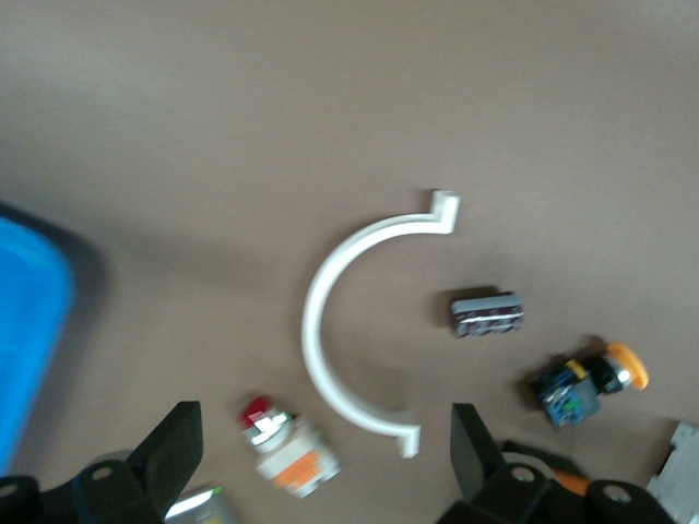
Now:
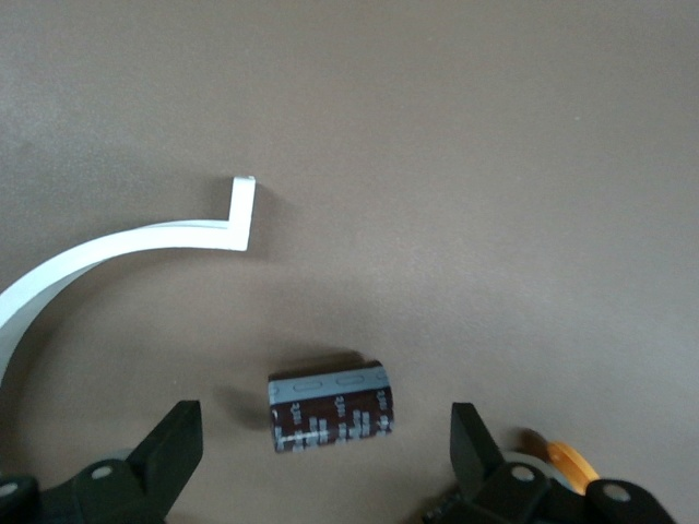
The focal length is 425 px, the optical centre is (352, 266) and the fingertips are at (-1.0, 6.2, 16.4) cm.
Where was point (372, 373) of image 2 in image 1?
[510, 297]
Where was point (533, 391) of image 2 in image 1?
[601, 312]
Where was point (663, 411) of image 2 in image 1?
[690, 326]
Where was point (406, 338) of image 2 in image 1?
[524, 279]
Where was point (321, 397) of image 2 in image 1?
[484, 309]
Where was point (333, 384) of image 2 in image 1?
[489, 303]
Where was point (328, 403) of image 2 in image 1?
[487, 312]
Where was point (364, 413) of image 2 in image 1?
[505, 318]
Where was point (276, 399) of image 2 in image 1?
[460, 309]
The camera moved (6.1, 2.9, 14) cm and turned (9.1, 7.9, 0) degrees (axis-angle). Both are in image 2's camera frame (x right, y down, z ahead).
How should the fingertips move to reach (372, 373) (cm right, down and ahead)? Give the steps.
In image 1: (510, 297)
Lens distortion: small
Corrected for the turn = (510, 297) rotated by (-9.1, -7.9, 0) degrees = (449, 364)
Disparity in x = 449 − 372 = 77 px
Pixels from centre = 449 − 352 = 97 px
Depth = (focal length × move right − pixels from centre × move ahead) ÷ disparity = (425 × 6.1 − 97 × 14) ÷ 77 = (2592.5 − 1358) ÷ 77 = 1234.5 ÷ 77 = 16.0 cm
Right of the camera = (x − centre x) × depth ÷ focal length = (372 − 352) × 16.0 ÷ 425 = 0.8 cm
Down from the camera = (y − centre y) × depth ÷ focal length = (373 − 266) × 16.0 ÷ 425 = 4.0 cm
Offset = (right, down, depth) − fingertips = (0.8, 4.0, 16.0) − (-1.0, 6.2, 16.4) = (1.8, -2.2, -0.4) cm
Would closing now pinch that exact spot? no
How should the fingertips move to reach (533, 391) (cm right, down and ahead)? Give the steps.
In image 1: (601, 312)
Lens distortion: small, but the parallax is too slight for a reliable depth
Estimated depth ≈ 20.5 cm
Right of the camera = (x − centre x) × depth ÷ focal length = (533 − 352) × 20.5 ÷ 425 = 8.7 cm
Down from the camera = (y − centre y) × depth ÷ focal length = (391 − 266) × 20.5 ÷ 425 = 6.0 cm
Offset = (right, down, depth) − fingertips = (8.7, 6.0, 20.5) − (-1.0, 6.2, 16.4) = (9.7, -0.2, 4.1) cm
Would closing now pinch that exact spot? no
